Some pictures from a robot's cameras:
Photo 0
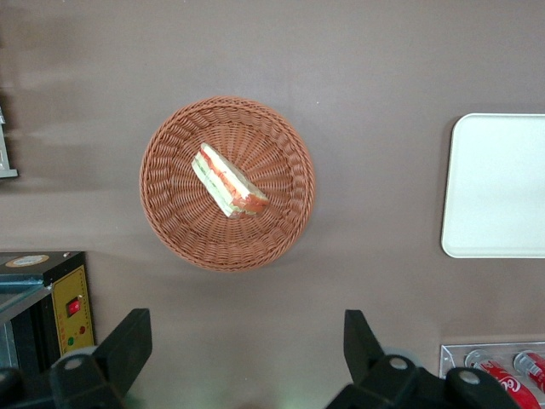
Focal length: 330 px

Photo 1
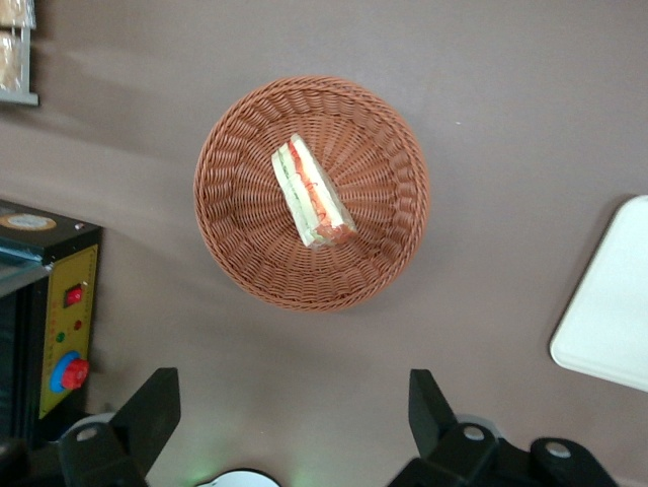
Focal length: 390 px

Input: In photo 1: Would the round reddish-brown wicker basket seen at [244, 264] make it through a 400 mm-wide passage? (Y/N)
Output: Y
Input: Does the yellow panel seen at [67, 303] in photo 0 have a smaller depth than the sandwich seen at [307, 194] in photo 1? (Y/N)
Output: N
